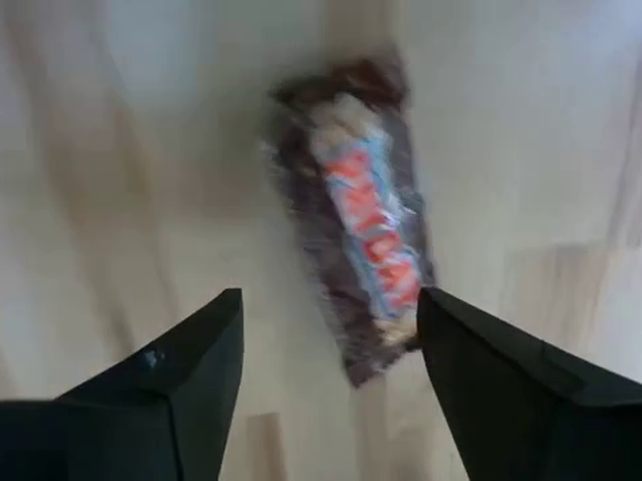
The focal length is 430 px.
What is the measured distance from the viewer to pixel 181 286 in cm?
14.3

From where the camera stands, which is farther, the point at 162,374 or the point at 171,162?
the point at 171,162

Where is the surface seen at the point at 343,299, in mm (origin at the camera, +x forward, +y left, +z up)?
(137, -7, -19)

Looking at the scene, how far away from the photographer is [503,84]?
0.456 ft

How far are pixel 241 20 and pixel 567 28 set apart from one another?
0.10 m

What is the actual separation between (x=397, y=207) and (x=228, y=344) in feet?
0.23

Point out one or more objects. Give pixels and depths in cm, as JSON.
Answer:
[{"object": "dark brown bar", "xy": [360, 211], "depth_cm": 12.6}]

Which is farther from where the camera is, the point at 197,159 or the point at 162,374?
the point at 197,159

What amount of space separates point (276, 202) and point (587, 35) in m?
0.11

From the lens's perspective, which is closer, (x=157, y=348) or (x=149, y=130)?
(x=157, y=348)

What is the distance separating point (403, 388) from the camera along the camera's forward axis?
7.07 inches

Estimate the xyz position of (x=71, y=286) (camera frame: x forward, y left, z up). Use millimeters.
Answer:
(136, 80, -15)

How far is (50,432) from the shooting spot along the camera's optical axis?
3.5 cm

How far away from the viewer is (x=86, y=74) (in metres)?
0.11

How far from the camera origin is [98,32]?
4.38 inches

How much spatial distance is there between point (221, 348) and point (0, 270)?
94 mm

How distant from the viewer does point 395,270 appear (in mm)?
136

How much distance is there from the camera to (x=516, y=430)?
0.07 m
